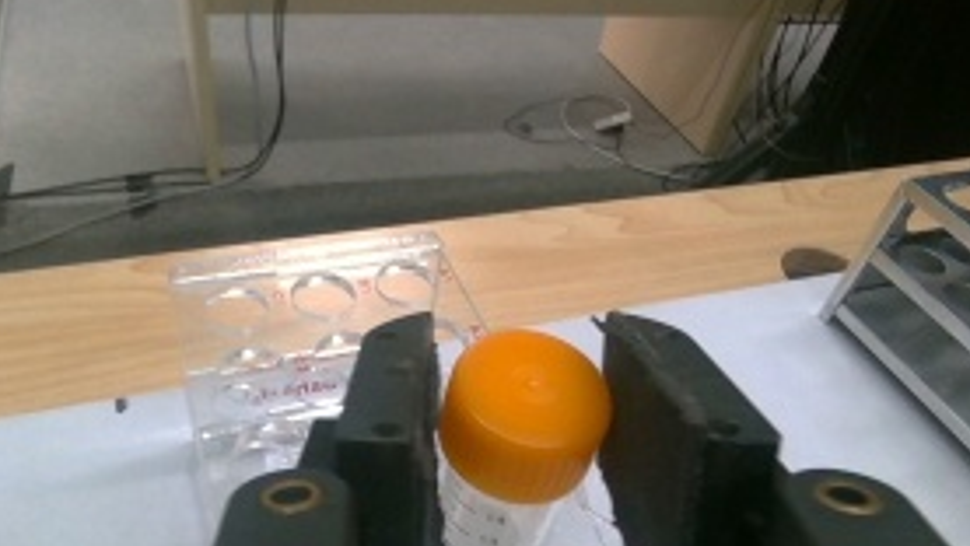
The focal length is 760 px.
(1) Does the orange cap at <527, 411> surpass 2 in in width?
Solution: no
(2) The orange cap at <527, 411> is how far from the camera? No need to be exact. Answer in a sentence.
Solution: I'd estimate 4 in.
